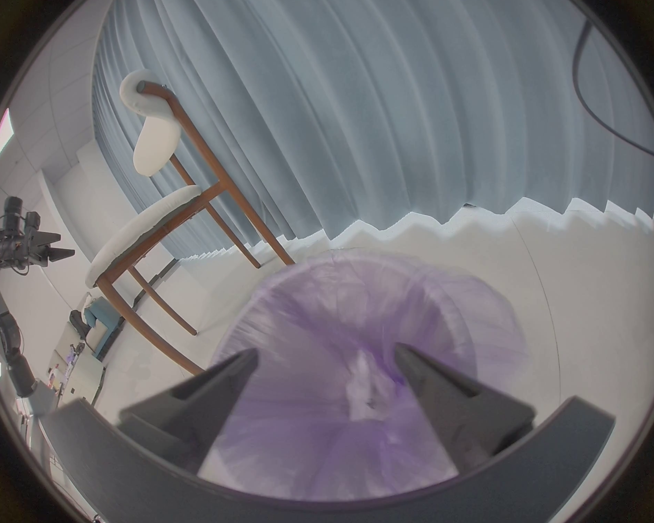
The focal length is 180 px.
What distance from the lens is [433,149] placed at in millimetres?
362

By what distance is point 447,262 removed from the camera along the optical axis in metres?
0.384

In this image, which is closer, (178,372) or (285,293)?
(285,293)

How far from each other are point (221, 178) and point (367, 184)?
40.9 centimetres

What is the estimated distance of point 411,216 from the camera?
0.573 m

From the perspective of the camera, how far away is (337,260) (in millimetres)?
187

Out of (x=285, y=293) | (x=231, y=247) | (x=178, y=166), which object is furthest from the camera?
(x=231, y=247)

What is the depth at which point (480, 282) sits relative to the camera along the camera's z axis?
1.020 ft

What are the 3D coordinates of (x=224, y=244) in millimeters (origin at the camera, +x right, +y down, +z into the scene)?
(-747, -120, 1193)

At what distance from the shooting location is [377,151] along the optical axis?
42.6cm

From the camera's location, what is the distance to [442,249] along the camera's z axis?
41.7cm

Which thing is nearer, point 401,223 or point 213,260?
point 401,223

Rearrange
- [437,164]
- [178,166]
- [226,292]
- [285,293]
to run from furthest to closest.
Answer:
[226,292], [178,166], [437,164], [285,293]

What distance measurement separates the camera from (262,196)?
686mm

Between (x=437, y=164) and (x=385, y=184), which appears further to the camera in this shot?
(x=385, y=184)

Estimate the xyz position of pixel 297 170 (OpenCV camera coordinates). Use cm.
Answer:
(-9.2, -28.5, 51.8)

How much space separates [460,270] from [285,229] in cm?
67.3

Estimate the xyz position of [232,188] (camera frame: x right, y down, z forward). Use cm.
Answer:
(-23.8, -18.3, 40.0)

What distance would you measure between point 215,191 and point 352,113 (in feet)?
1.319

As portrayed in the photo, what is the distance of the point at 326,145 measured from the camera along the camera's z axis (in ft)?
1.693

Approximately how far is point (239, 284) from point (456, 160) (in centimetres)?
93.6

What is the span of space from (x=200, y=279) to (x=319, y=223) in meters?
1.003

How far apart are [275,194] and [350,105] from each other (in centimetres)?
41.5
